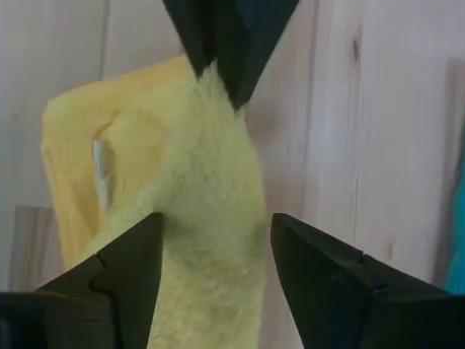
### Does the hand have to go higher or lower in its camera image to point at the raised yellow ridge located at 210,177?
up

